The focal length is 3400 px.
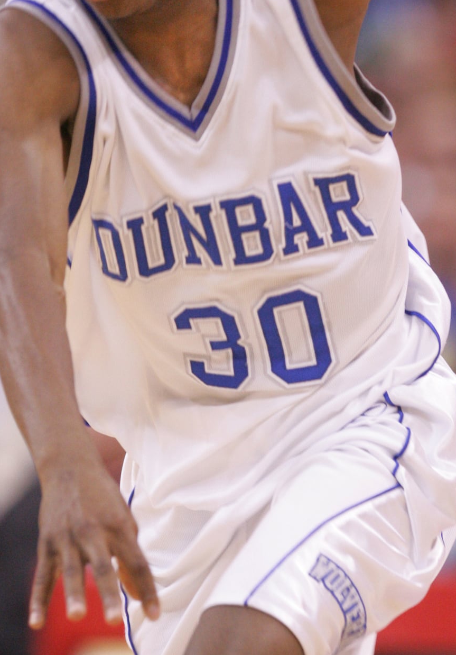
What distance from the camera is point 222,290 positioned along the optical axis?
6824mm

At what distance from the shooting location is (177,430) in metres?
7.10

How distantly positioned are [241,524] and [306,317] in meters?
0.44

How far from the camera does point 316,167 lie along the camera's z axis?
684cm

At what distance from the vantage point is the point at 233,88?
22.4ft

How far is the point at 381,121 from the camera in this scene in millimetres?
6979

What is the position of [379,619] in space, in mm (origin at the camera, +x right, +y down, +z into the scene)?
(284, 549, 6393)

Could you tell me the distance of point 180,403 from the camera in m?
7.11

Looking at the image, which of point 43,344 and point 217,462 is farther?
point 217,462

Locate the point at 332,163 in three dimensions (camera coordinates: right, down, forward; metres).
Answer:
(0.21, -0.33, 6.85)

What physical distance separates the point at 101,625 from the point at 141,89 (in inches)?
168

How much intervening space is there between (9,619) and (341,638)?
572cm

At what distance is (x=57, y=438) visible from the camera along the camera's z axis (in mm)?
5680

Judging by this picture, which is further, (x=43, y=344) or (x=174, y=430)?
(x=174, y=430)

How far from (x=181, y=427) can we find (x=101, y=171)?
65cm

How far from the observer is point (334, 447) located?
6.58 metres

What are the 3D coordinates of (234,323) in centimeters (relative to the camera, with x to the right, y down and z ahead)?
(1, -1, 686)

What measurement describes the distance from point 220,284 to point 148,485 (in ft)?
2.01

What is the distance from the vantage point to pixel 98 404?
7.38 m

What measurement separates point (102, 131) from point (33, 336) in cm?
89
